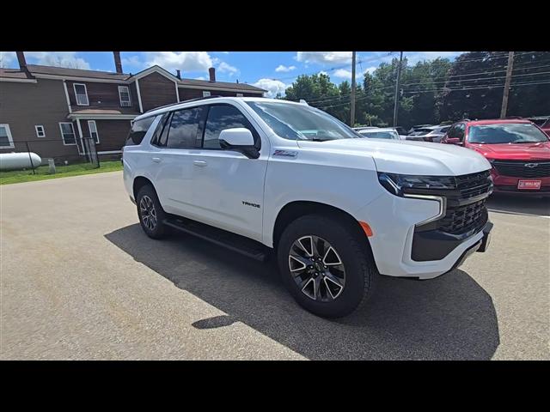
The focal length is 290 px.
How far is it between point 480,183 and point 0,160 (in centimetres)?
2366

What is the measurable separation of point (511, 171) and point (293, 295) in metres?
5.60

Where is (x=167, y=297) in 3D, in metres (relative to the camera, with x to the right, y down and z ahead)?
(-1.12, 0.95, 3.04)

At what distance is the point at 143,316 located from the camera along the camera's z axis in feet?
8.90

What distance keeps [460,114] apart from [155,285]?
53350 mm

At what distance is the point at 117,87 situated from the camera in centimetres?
2412

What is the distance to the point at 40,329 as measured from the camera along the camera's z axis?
258 centimetres

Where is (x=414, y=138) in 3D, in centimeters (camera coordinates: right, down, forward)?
(933, -451, 1958)

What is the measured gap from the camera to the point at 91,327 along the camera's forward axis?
8.42ft

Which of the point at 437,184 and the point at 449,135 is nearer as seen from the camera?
the point at 437,184

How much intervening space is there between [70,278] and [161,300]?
4.84 ft

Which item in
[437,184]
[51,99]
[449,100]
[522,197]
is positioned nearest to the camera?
[437,184]

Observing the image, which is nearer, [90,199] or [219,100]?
[219,100]

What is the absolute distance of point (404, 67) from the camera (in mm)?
68250

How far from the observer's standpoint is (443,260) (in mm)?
2084

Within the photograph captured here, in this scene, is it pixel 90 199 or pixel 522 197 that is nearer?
pixel 522 197

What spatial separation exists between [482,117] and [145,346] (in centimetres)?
5183

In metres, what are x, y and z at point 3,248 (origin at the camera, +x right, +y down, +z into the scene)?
(-4.40, 0.69, 4.75)

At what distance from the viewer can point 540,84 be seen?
122 feet

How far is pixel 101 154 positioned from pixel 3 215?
1763 cm

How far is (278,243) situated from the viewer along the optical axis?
2.78 meters

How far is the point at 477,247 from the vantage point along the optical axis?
7.81ft

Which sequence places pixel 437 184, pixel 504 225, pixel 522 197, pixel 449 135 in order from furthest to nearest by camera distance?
pixel 449 135, pixel 522 197, pixel 504 225, pixel 437 184
